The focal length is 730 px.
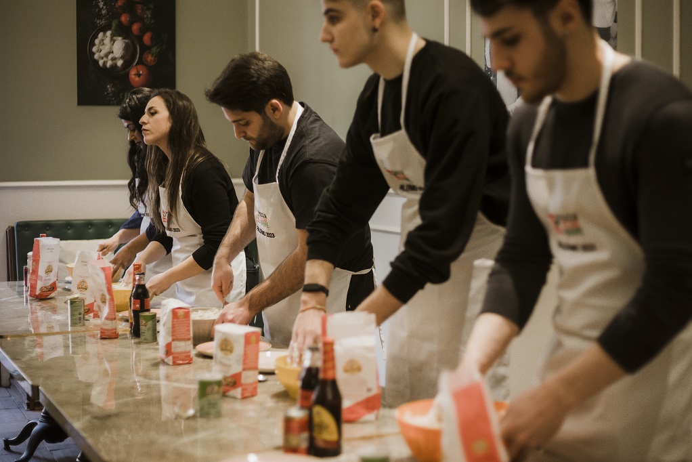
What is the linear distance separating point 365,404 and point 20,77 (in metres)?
5.14

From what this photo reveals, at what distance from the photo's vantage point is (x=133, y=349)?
7.90 feet

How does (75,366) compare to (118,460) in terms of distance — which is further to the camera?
(75,366)

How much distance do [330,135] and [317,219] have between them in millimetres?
570

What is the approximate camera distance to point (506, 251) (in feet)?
4.73

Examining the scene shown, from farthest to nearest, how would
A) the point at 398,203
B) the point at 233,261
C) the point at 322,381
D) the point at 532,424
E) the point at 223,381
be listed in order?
the point at 398,203
the point at 233,261
the point at 223,381
the point at 322,381
the point at 532,424

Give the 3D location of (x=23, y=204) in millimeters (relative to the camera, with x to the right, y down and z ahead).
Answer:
(-2554, -206, 5758)

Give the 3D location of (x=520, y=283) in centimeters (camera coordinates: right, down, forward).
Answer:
(34, 10, 140)

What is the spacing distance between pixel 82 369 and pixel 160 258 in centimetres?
166

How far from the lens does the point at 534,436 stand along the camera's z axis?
1121 mm

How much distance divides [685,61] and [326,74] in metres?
3.10

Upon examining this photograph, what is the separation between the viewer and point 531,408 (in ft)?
3.68

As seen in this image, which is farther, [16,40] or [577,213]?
[16,40]

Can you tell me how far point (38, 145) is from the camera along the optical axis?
19.0ft

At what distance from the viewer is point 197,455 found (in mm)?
1390

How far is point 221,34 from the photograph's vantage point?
250 inches

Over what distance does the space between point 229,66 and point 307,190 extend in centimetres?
53

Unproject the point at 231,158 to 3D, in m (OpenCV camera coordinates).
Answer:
(-1.02, -0.64, 6.49)

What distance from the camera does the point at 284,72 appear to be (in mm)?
2547

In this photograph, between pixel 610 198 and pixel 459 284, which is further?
pixel 459 284

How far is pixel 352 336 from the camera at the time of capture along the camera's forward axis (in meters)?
1.55

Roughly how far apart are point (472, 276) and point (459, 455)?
935mm

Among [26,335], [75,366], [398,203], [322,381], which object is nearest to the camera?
[322,381]
